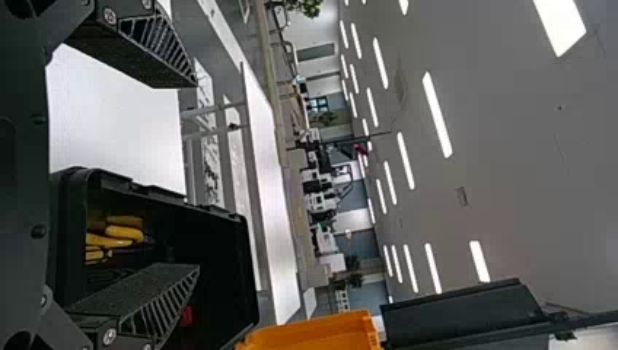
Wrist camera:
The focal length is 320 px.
Operator: I need the depth offset of point column 526, row 82 relative to point column 124, row 254, please. (in m) Just the number.
Robot: 2.07
Operator: Looking at this photo, what's the depth of point column 317, row 241? (in m) Just the number.
Robot: 8.78
Operator: Please report the distance between the lens and point column 456, row 45. (in m) Just the number.
Robot: 3.52
